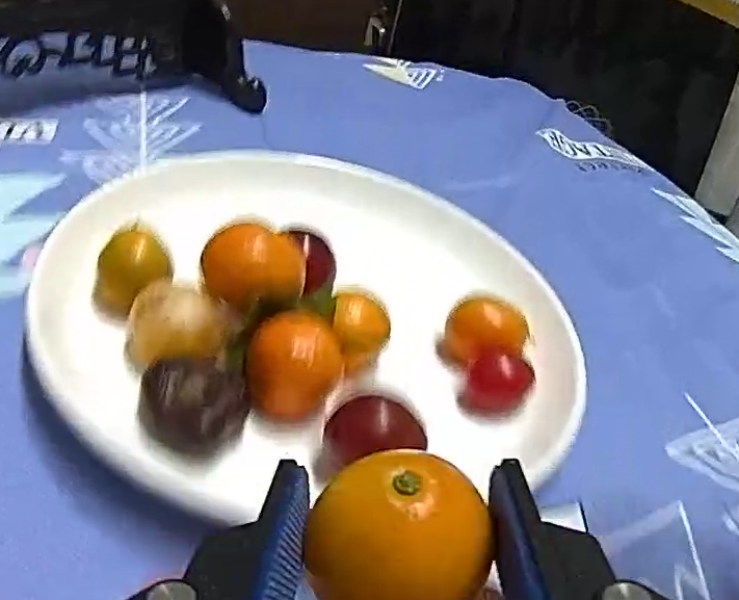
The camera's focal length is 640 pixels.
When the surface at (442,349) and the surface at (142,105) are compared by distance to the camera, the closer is the surface at (442,349).
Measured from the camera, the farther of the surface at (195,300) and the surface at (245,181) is the surface at (245,181).
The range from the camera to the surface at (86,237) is twenty-nine centimetres.
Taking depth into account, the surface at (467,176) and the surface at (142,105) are twenty-eight centimetres apart.
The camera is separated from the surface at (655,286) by forty-four centimetres.
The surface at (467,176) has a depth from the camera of fifty-two centimetres.
